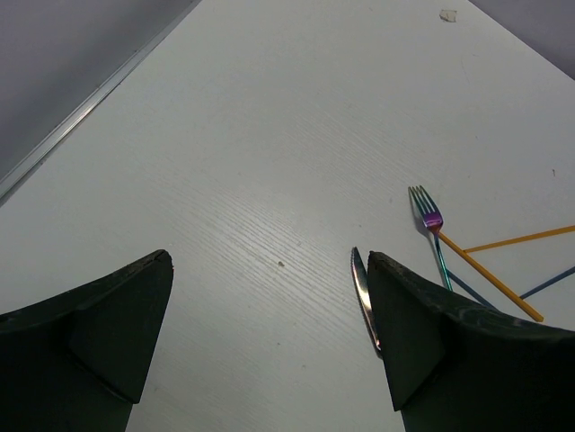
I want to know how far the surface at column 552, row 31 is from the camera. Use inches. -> 20.1
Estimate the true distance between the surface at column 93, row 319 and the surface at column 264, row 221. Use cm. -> 29.0
